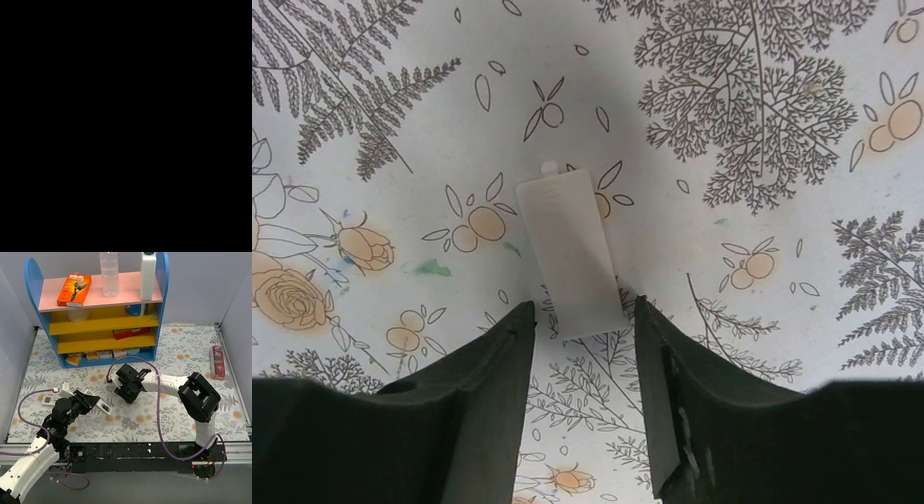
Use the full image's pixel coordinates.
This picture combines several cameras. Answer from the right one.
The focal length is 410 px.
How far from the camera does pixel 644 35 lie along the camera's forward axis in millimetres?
112

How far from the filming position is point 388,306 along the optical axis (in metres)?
0.151

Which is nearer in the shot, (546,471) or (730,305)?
(730,305)

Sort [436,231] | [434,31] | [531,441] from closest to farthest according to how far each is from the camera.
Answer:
[434,31]
[436,231]
[531,441]

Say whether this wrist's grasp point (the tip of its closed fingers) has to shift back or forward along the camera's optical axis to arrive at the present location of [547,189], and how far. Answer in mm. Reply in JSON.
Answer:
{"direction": "back", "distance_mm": 18}

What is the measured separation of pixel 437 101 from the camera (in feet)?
0.393

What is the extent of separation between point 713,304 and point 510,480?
0.298 ft

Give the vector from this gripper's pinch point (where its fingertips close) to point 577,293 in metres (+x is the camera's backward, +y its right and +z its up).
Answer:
(0.001, -0.003, 0.006)

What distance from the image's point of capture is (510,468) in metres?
0.101

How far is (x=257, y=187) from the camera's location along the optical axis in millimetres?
132

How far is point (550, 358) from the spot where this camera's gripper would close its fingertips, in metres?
0.028

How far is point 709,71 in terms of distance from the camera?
11.6cm

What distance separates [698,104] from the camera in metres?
0.120

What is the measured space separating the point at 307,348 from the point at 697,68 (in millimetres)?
173

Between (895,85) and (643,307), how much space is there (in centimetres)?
9.7

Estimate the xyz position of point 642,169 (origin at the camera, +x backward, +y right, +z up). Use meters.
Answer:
(-0.128, 0.017, 0.027)

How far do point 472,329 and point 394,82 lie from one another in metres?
0.087

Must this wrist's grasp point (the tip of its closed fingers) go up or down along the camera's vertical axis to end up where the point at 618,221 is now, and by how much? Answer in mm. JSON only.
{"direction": "up", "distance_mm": 31}

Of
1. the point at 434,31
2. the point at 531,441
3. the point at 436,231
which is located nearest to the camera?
the point at 434,31

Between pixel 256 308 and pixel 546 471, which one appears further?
pixel 546 471

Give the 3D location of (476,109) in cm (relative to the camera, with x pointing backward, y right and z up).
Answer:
(-12.1, -3.3, 4.3)

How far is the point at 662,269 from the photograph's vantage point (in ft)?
0.472

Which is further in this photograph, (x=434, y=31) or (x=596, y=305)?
(x=596, y=305)

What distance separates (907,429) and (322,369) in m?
0.190

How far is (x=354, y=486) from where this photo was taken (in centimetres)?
4.0

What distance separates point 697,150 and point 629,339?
0.073 m

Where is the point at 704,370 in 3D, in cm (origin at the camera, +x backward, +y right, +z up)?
(-8.5, 2.4, -2.3)
